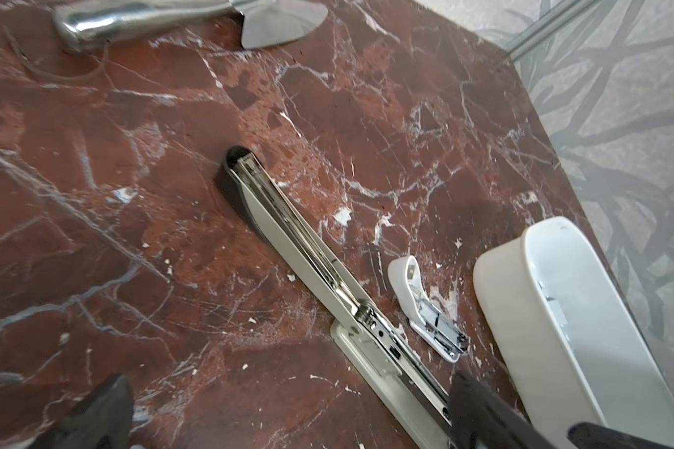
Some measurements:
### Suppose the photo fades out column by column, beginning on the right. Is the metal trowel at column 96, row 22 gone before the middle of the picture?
no

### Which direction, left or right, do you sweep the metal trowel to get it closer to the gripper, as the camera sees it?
right

